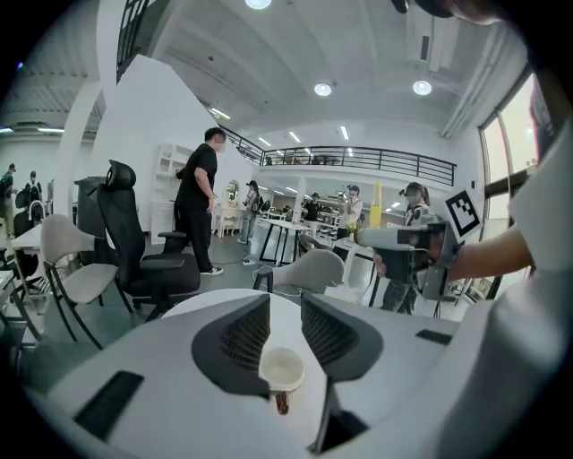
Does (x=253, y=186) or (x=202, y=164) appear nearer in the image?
(x=202, y=164)

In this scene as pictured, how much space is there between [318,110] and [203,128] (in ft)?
13.552

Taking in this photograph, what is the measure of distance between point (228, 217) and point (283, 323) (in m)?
3.242

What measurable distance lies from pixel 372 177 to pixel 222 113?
7.021 metres

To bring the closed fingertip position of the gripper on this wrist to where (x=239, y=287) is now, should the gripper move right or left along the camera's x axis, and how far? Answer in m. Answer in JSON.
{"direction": "left", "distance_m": 0.578}

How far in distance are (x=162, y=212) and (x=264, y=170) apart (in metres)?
4.339

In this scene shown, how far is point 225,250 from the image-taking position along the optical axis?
2482mm

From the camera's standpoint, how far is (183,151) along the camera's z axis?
6.791 feet

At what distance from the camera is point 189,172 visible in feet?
3.855

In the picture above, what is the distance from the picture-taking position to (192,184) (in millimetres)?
1203

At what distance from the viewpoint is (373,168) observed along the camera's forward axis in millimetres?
3725

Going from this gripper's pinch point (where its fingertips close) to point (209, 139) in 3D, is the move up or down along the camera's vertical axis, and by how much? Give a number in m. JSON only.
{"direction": "up", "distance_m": 1.101}

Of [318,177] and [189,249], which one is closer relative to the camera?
[189,249]

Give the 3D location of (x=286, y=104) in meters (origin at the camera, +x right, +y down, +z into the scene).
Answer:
(0.012, -5.008, 4.311)

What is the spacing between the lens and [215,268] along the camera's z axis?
166.9 cm

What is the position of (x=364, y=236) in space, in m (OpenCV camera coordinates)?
(0.115, 0.011, 0.182)

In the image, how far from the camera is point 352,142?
176.67 inches

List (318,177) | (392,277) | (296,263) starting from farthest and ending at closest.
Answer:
(318,177) > (296,263) > (392,277)

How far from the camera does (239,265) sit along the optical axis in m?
2.027

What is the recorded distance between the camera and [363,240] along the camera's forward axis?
18.4 cm

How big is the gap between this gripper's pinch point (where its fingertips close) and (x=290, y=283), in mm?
802

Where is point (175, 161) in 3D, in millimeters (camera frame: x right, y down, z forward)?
(-2141, -1283, 2000)

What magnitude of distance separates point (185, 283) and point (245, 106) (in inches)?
277.07

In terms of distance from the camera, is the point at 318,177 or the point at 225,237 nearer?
the point at 225,237

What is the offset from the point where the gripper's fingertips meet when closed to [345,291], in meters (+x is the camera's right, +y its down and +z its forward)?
(0.087, 0.050, 0.088)

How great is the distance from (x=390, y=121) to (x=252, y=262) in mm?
5897

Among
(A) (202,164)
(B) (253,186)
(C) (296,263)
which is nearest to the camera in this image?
(C) (296,263)
